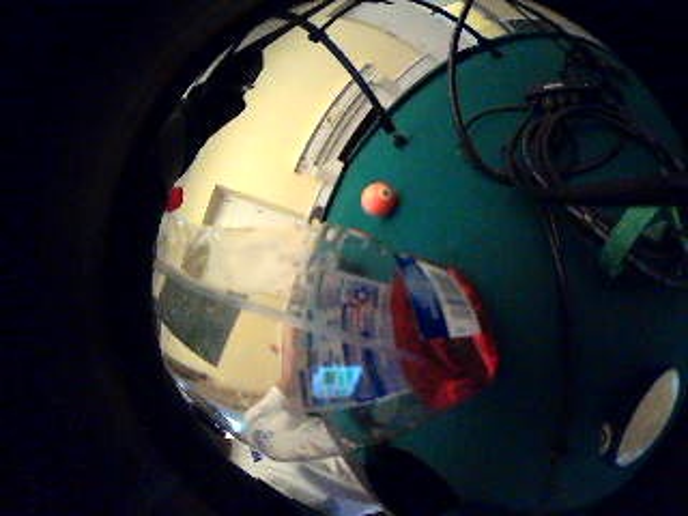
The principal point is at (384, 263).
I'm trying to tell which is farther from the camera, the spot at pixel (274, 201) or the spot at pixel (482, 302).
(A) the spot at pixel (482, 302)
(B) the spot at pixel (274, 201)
B

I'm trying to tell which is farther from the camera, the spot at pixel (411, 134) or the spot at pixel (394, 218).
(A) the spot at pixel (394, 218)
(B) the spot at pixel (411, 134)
B

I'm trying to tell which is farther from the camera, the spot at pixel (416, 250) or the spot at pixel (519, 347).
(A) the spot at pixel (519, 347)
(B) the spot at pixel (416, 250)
B

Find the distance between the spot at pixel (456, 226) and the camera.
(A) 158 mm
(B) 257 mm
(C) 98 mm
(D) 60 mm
A

